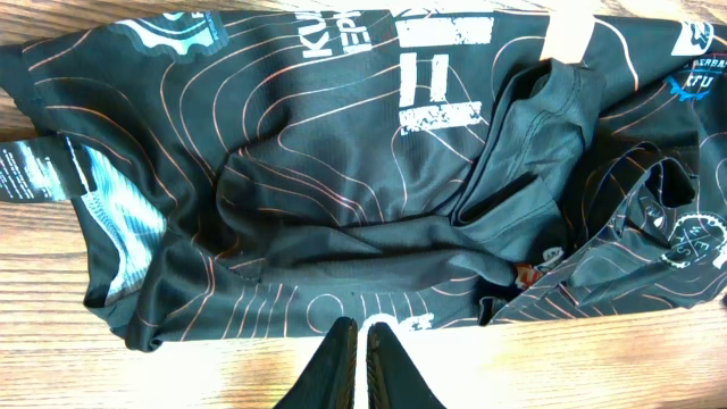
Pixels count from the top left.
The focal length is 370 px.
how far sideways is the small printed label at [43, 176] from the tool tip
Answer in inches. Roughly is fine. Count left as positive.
+6
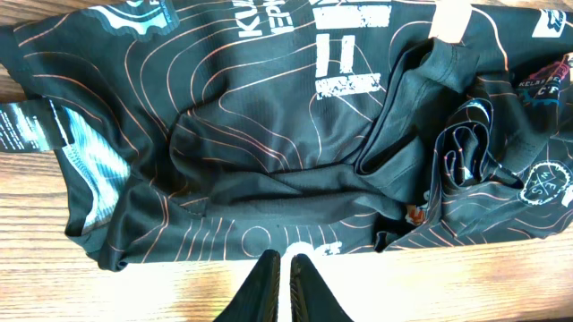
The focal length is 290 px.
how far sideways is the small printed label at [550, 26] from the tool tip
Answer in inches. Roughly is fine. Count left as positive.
-7
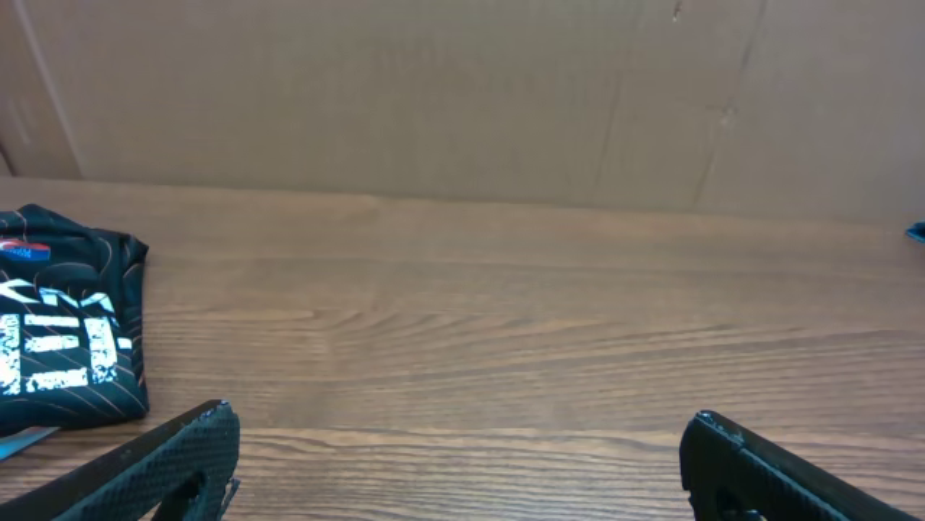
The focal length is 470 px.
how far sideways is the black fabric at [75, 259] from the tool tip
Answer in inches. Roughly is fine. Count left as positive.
+11
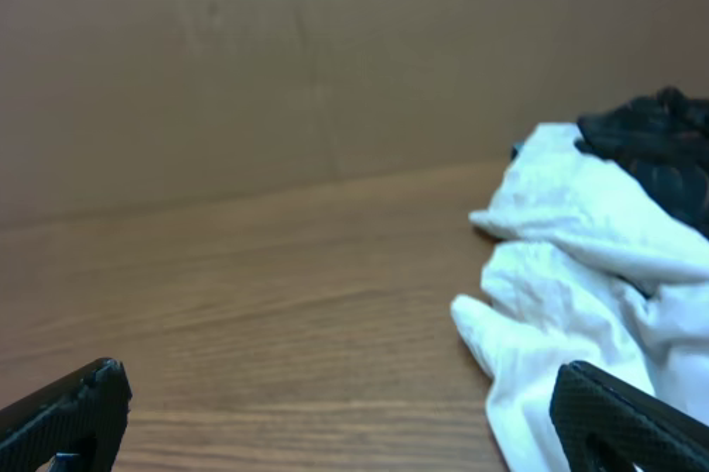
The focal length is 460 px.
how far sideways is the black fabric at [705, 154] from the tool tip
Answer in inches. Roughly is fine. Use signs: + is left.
-12
